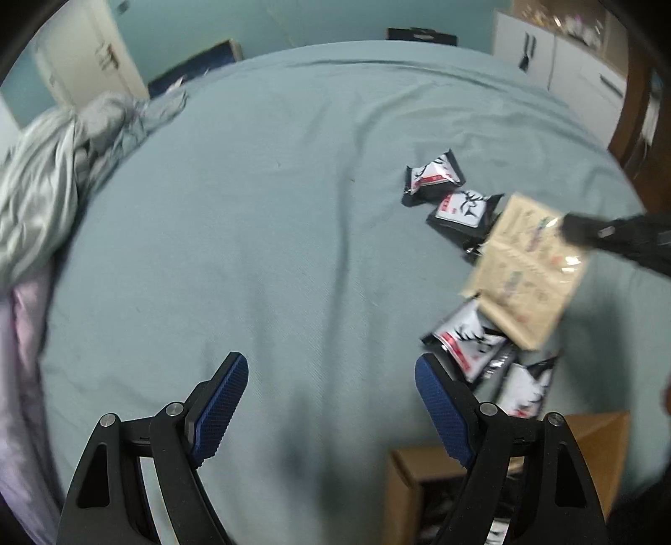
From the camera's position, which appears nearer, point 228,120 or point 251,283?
point 251,283

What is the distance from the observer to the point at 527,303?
5.91 inches

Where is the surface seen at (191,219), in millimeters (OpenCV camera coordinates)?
(-171, -80, 271)

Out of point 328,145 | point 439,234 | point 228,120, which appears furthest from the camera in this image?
point 228,120

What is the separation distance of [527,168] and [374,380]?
32.3 cm

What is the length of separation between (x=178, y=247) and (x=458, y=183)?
30.1 centimetres

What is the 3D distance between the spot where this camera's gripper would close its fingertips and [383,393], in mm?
66

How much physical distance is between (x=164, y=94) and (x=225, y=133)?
761 millimetres

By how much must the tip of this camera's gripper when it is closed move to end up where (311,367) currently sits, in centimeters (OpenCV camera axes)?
(-1.5, 2.4, 5.2)

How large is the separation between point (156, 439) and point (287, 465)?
13.1cm

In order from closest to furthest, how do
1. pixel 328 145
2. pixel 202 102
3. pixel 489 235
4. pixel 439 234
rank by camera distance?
pixel 489 235 → pixel 439 234 → pixel 328 145 → pixel 202 102

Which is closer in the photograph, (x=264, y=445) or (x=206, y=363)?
(x=264, y=445)

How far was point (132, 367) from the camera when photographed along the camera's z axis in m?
0.199

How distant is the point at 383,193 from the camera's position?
0.802 ft

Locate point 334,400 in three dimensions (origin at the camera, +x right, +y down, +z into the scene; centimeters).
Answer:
(0.1, 8.0, 17.0)

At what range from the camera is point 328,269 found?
0.707ft

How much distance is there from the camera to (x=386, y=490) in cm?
13.5

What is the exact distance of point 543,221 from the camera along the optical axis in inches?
5.69

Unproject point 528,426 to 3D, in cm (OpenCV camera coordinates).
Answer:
(6.6, 4.7, 5.9)

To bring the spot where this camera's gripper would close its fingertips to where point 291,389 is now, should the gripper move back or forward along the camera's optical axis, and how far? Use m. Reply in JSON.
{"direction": "forward", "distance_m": 0.047}

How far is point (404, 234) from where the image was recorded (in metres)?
0.221

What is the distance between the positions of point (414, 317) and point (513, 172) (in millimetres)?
237

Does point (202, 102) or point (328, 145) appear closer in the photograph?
point (328, 145)

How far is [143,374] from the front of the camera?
19.4cm

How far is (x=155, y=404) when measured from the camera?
0.180 meters

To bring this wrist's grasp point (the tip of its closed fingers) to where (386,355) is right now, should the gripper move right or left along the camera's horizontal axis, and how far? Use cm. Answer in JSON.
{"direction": "right", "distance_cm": 3.8}

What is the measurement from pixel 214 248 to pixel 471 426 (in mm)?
258
